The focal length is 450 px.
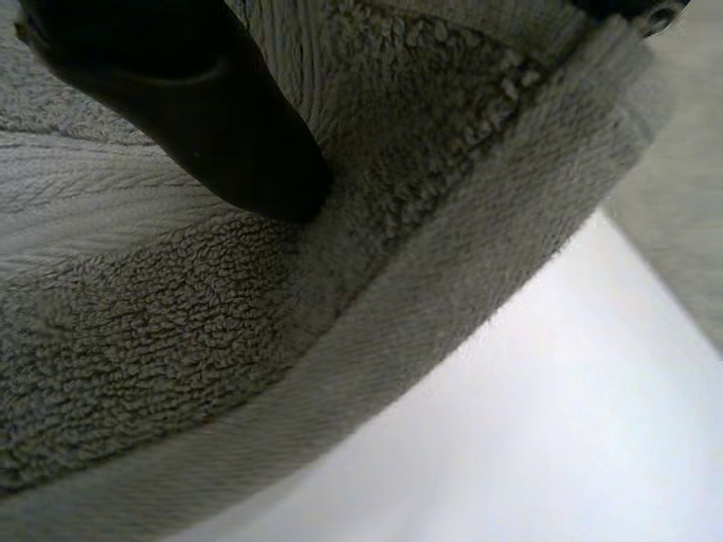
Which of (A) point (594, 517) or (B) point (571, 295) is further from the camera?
(B) point (571, 295)

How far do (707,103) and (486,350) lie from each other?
37.5 cm

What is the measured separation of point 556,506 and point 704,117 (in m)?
0.424

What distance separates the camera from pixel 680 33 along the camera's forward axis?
45.6cm

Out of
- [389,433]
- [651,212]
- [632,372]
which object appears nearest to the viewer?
[389,433]

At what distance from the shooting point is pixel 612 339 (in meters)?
0.417

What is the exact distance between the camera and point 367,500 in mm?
241

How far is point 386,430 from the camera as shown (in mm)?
266

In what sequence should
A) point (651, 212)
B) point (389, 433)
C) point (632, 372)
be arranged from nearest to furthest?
1. point (389, 433)
2. point (632, 372)
3. point (651, 212)

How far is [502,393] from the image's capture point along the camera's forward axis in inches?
12.63

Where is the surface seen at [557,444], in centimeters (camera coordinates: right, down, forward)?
(14.7, 13.0, 32.4)

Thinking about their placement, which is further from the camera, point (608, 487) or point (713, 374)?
point (713, 374)

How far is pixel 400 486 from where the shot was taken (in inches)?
10.00

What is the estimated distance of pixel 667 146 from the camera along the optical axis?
48.8 cm

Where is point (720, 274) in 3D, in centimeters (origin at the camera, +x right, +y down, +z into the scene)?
(40.2, 0.8, 48.8)

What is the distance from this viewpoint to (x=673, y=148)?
485mm

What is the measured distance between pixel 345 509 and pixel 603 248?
1.348 ft

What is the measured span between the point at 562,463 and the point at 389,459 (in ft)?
0.475

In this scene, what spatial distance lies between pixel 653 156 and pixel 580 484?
0.379 m

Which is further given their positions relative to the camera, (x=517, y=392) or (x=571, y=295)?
(x=571, y=295)

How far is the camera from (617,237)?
522 mm

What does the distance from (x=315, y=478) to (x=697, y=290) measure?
50.2cm

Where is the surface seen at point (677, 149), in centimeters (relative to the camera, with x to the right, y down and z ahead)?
(35.0, -12.9, 48.3)
